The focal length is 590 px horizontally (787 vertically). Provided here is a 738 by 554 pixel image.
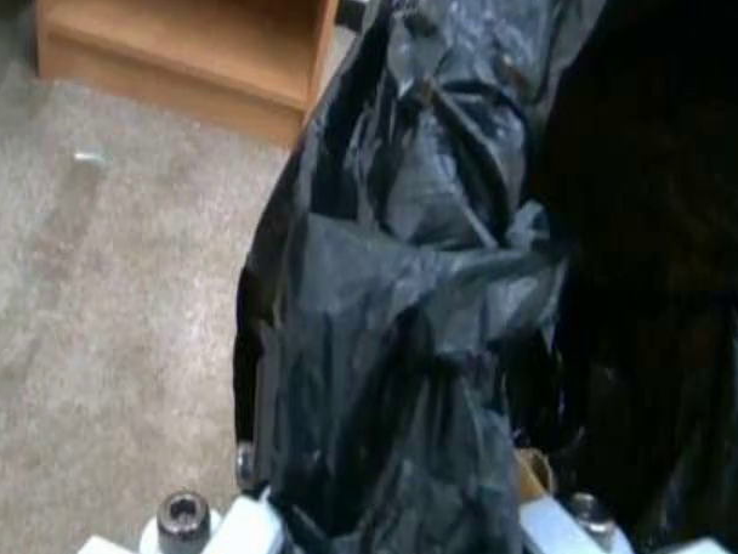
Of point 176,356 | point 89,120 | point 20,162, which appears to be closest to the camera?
point 176,356

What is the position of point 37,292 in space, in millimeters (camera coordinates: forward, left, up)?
(589, 351, -11)

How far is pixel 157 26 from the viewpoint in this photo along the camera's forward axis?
2.760 ft

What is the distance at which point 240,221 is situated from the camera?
75.5 centimetres

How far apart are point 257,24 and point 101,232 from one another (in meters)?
0.39

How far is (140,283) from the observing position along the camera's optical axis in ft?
2.10

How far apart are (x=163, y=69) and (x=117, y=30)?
74 mm

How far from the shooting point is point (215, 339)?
0.63 meters

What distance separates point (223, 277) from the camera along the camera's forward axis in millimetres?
687

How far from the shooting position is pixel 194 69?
815 millimetres

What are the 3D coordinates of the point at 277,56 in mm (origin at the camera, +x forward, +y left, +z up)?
(890, 139, 243)

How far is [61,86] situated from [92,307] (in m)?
0.34

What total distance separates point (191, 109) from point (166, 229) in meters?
0.20

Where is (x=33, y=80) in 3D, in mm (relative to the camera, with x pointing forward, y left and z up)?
(793, 470, 208)

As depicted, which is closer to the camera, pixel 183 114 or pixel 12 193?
pixel 12 193

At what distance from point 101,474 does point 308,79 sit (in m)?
0.52

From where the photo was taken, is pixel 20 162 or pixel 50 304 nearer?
pixel 50 304

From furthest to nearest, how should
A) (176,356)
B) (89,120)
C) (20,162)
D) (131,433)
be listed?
(89,120) > (20,162) > (176,356) > (131,433)

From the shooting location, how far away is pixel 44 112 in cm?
76.1

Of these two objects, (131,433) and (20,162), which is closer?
(131,433)

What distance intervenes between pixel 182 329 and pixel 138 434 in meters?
0.11

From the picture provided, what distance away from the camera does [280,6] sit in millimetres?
987

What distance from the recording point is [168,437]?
0.54 meters
